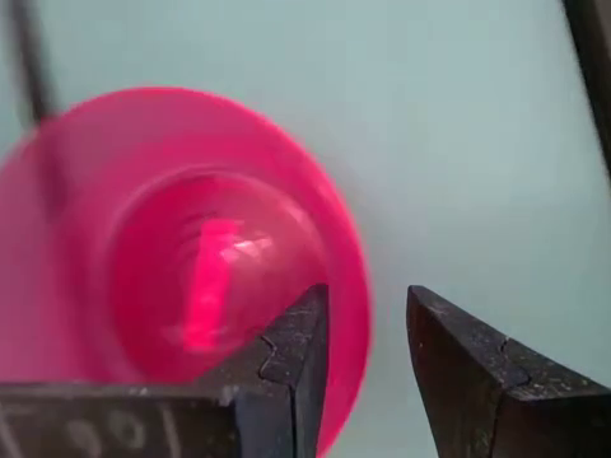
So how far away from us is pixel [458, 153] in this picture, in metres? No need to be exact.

0.14

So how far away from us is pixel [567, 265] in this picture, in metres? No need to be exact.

0.13

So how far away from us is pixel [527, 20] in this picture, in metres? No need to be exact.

0.14

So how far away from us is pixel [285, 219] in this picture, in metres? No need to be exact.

0.15

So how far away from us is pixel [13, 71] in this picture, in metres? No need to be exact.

0.18

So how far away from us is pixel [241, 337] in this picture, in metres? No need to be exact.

0.15

